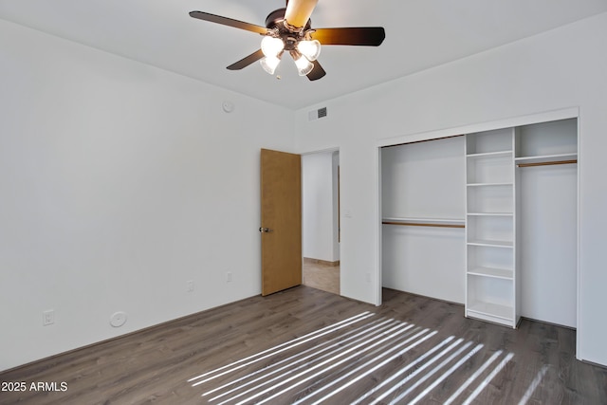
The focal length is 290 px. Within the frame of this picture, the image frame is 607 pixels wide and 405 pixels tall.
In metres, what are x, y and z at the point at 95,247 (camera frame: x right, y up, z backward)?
(-1.99, -0.43, -2.80)

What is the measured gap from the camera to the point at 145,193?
10.3 ft

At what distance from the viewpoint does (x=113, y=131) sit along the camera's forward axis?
2904 millimetres

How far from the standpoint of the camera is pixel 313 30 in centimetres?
191

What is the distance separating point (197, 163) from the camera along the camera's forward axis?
3.56m

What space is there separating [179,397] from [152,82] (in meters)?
2.99

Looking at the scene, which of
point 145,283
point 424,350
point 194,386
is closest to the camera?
point 194,386

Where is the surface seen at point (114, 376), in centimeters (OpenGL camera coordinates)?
(-150, -137, -232)

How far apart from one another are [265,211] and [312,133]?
141 centimetres

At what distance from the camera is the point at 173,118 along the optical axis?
11.0ft

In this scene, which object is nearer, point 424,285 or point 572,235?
point 572,235

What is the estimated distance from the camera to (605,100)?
2318mm

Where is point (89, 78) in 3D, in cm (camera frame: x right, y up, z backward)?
(-202, 117, -276)

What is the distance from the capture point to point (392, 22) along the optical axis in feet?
7.79

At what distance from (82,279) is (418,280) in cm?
392

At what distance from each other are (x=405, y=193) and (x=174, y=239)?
311 cm

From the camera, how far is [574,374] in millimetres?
2238

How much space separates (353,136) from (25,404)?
12.9 ft

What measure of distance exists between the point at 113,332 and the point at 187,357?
0.91 meters

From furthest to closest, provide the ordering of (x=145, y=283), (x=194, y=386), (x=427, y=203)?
1. (x=427, y=203)
2. (x=145, y=283)
3. (x=194, y=386)

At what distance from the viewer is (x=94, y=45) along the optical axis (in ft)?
8.95

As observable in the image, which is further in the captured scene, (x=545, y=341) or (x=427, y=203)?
(x=427, y=203)

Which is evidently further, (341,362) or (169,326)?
(169,326)
